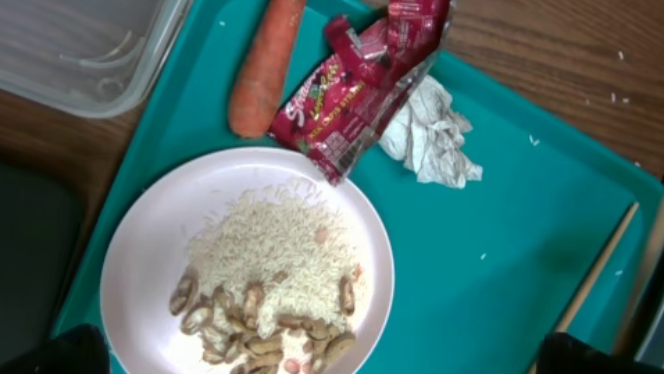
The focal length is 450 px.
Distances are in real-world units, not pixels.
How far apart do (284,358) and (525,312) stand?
0.20m

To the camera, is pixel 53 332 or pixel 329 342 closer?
pixel 53 332

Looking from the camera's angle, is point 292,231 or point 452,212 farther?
point 452,212

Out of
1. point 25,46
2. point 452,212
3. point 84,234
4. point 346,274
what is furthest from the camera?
point 452,212

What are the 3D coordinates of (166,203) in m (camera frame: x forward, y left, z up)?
(0.273, 0.102, -0.010)

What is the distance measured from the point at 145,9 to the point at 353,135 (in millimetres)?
144

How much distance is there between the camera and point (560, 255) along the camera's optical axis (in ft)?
1.22

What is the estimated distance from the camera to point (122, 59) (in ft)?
0.86

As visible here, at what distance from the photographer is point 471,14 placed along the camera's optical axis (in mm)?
322

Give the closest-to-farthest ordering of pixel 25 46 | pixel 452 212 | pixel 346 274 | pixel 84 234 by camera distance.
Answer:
1. pixel 25 46
2. pixel 84 234
3. pixel 346 274
4. pixel 452 212

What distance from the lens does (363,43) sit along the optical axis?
10.84 inches

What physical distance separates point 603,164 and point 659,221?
80 millimetres

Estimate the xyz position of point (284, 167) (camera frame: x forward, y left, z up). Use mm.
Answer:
(287, 31, 12)

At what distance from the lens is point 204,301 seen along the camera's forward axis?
0.953ft

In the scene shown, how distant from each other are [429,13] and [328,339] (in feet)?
0.72

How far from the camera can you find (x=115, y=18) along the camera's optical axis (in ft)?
0.85

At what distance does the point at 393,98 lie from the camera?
262 millimetres

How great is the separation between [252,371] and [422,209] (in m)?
0.17

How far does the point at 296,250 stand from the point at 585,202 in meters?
0.24

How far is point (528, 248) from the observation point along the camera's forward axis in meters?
0.36

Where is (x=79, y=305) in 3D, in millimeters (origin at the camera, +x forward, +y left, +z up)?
(269, 154, -72)

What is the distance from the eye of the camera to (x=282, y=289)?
0.961 ft

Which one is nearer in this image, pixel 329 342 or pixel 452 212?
pixel 329 342
